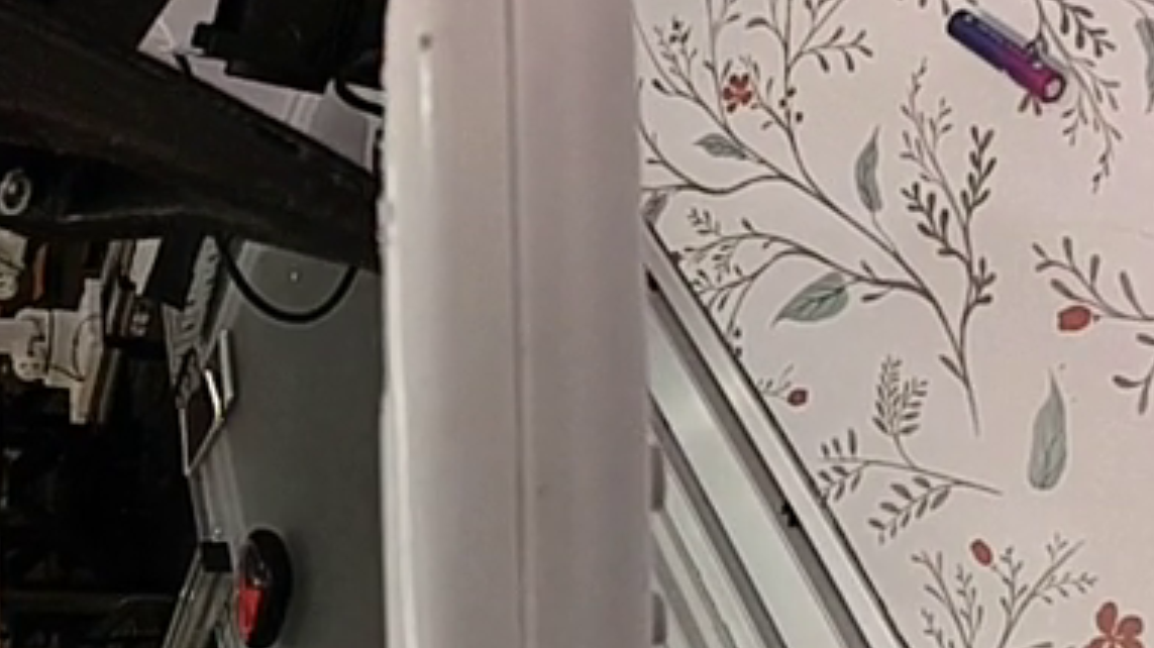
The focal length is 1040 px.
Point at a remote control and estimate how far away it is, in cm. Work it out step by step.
Position in the image: (507, 492)
Opposite edges: (383, 556), (649, 552)
Size in pixels = sqrt((649 - 383)^2 + (556 - 552)^2) = 266 px
Physical size: about 1.6 cm
Depth = focal length * physical size / size in pixels = 1040 * 1.6 / 266 = 6.3 cm
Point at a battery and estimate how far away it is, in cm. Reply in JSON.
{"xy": [1007, 52], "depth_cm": 25.7}
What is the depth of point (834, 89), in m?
0.326
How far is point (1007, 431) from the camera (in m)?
0.266
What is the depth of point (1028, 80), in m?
0.253
